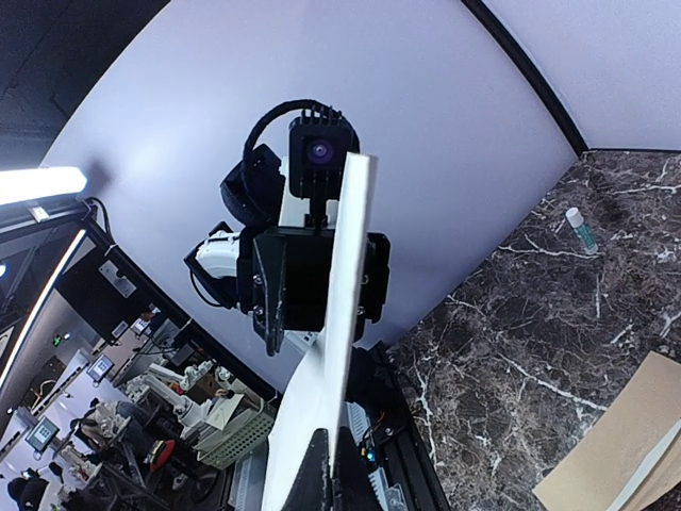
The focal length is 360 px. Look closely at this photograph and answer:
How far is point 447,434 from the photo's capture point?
48.8cm

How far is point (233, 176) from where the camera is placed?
0.304 m

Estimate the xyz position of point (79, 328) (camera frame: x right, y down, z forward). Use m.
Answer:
(-3.354, 0.962, 4.012)

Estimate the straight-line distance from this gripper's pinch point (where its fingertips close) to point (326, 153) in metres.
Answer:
0.160

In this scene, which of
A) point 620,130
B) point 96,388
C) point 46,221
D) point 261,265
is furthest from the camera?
point 96,388

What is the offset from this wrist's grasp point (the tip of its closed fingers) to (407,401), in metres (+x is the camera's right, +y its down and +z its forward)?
(0.139, 0.213, 0.526)

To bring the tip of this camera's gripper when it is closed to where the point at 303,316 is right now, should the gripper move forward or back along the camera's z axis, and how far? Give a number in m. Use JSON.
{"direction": "forward", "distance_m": 0.152}

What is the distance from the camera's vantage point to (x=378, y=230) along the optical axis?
2.573ft

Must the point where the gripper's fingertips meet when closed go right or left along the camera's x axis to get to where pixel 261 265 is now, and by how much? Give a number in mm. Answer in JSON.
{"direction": "left", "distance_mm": 47}

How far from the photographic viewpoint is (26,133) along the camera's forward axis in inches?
93.43

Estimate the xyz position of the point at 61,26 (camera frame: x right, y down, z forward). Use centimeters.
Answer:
(-218.6, -186.5, 198.0)

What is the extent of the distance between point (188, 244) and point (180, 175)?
0.504ft

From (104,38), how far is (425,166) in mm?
3357

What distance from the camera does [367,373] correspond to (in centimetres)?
61.4

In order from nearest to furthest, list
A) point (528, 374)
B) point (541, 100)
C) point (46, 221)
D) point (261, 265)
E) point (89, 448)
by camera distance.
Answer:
point (261, 265) → point (528, 374) → point (46, 221) → point (541, 100) → point (89, 448)

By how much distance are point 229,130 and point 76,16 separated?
285.1 cm

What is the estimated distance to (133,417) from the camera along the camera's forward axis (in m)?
2.929

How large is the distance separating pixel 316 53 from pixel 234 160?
28.8 centimetres

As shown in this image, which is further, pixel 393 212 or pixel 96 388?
pixel 96 388

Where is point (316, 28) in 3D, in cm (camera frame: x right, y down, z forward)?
(-3.0, -49.0, 68.1)

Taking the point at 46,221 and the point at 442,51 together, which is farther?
the point at 442,51

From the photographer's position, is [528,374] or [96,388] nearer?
[528,374]

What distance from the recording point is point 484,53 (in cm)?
71.4

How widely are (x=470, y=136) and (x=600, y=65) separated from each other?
0.340 metres

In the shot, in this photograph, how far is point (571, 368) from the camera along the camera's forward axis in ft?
1.311

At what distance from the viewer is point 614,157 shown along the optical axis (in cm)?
61.4

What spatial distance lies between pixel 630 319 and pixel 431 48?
0.668 metres
